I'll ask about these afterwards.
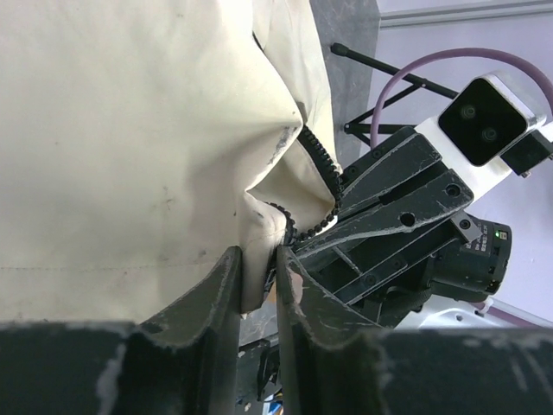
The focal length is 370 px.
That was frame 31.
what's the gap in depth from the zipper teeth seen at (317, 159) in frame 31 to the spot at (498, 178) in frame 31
6.6 cm.

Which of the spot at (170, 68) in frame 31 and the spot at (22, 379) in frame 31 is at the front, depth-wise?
The spot at (22, 379) in frame 31.

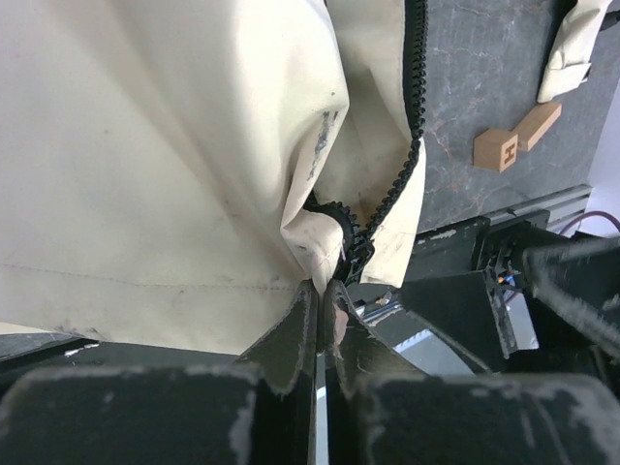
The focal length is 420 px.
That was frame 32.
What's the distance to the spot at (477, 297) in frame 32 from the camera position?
23.1 cm.

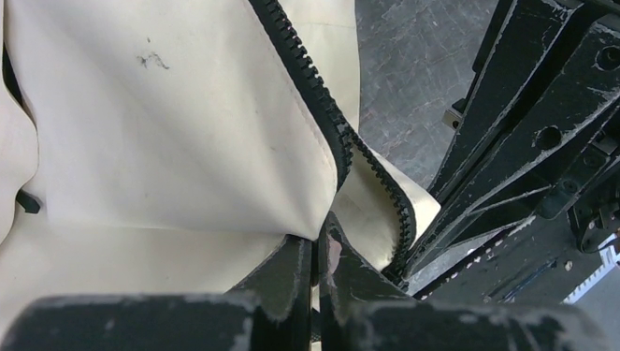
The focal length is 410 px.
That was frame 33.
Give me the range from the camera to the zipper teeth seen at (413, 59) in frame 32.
14.1 cm.

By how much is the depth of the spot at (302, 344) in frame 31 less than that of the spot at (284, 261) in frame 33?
3.3 cm.

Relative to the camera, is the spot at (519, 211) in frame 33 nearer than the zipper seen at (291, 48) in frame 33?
No.

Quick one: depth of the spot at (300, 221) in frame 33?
12.1 cm.

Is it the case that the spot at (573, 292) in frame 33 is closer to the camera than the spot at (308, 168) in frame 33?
No.

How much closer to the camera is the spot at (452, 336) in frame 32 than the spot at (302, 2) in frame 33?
9.0 cm.

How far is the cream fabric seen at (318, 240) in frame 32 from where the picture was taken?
13.8 cm.

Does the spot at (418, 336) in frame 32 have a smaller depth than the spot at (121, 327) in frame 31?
No.

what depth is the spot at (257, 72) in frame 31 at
15.9 cm.

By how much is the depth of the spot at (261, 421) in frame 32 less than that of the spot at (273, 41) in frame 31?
34.6 cm.

